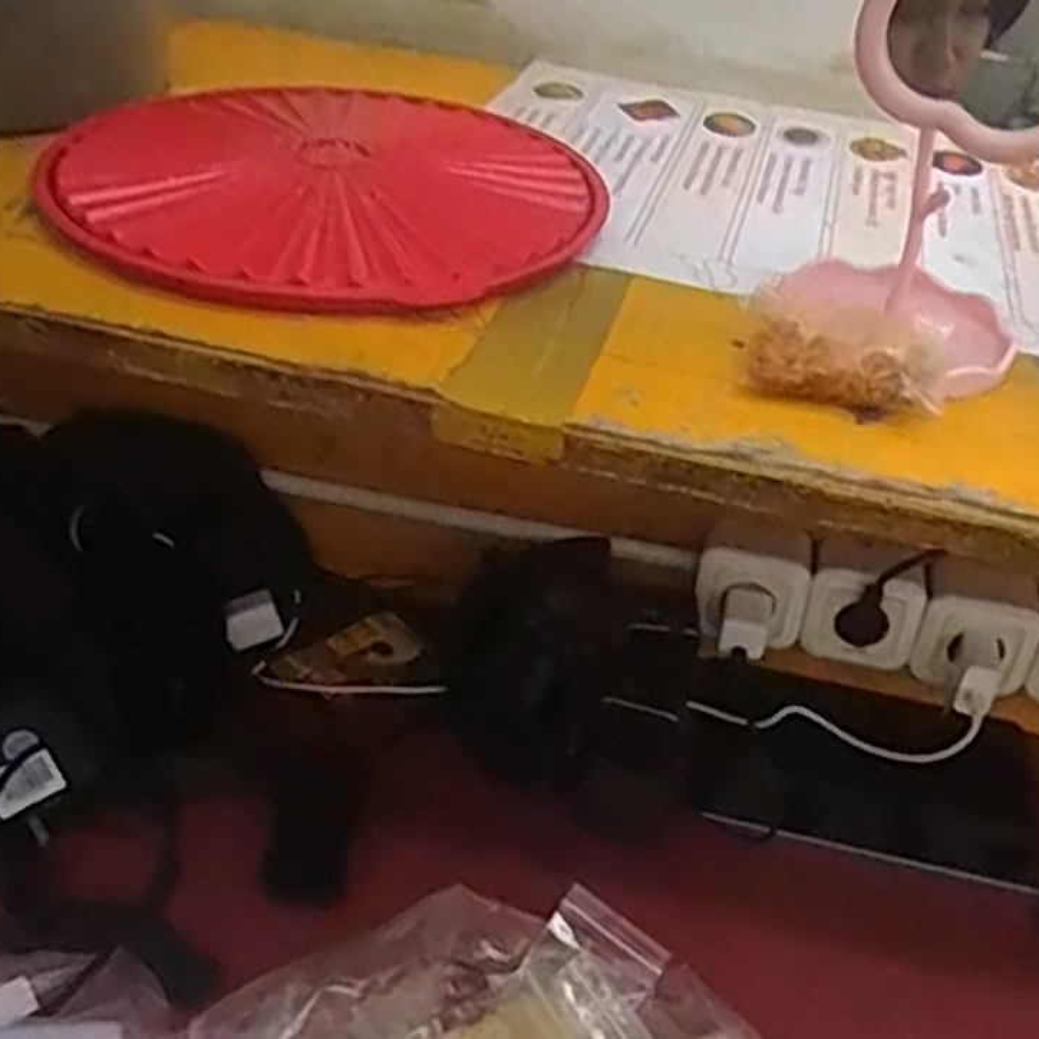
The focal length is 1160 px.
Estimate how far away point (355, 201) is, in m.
0.537
